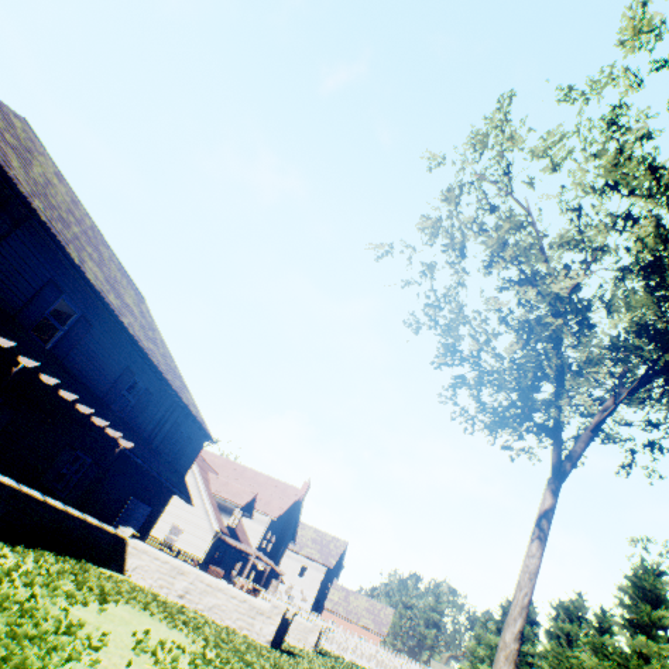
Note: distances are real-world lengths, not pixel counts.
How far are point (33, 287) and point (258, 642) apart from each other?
1184cm

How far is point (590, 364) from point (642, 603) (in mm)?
26127

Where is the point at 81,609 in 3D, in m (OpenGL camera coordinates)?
(-3.90, -4.26, -6.83)

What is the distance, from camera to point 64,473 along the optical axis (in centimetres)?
1725

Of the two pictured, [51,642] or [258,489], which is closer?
[51,642]

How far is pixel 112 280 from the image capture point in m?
18.9

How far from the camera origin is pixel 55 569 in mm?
8268

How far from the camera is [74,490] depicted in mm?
17357

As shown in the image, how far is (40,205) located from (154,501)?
1500cm

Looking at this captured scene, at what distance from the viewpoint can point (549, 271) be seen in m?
13.2

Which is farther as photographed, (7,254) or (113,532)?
(7,254)

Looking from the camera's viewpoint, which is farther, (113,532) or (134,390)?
(134,390)

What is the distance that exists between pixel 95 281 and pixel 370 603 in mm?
73496

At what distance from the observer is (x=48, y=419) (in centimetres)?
1554

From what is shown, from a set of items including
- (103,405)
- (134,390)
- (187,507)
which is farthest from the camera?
(187,507)

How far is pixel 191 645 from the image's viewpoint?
290 inches

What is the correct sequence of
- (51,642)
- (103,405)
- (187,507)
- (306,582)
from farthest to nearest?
1. (306,582)
2. (187,507)
3. (103,405)
4. (51,642)

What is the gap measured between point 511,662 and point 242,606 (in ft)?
26.3

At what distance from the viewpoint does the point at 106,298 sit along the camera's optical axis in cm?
1630

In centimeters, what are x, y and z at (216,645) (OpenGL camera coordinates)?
(-215, -572, -796)

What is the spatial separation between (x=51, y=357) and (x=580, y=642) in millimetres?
40837

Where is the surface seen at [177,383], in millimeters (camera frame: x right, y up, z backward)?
(-7734, -2519, -22475)

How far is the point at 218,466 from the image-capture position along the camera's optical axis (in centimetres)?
4660
